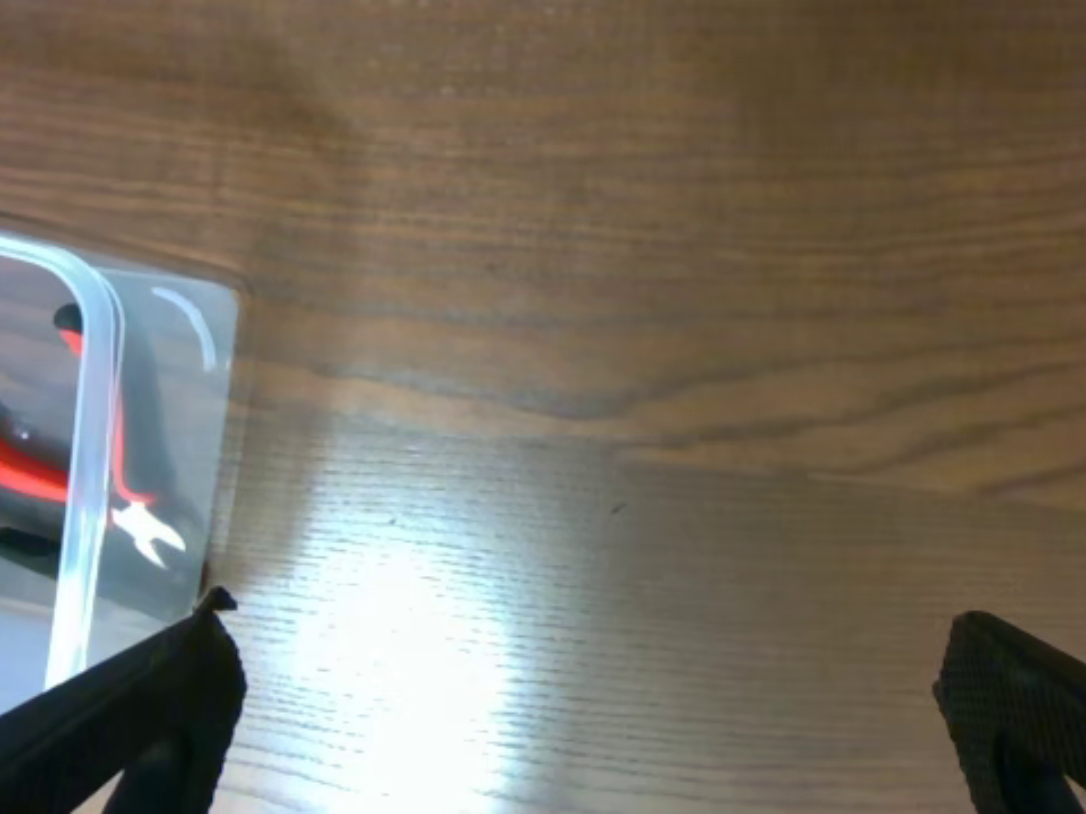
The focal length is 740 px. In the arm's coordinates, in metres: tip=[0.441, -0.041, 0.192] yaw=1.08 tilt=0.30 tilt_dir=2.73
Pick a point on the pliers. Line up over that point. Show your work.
Pliers: at (14, 471)
Where the gripper would land: (598, 428)
Error right in the image ~ -0.240 m
Error up in the image ~ -0.018 m
Image right, in the arm's axes = (cos(yaw), sin(yaw)) = (cos(1.08), sin(1.08)) = (0.471, 0.882)
Image up, in the arm's axes = (-sin(yaw), cos(yaw)) = (-0.882, 0.471)
Move = error right * image right + error up * image up = -0.240 * (0.471, 0.882) + (-0.018) * (-0.882, 0.471) = (-0.097, -0.220) m
New position = tip + move = (0.441, -0.041) + (-0.097, -0.220) = (0.344, -0.261) m
Distance to move = sqrt((-0.097)**2 + (-0.220)**2) = 0.240 m
Lined up before moving (within 0.02 m)? 0.240 >= 0.02, so no
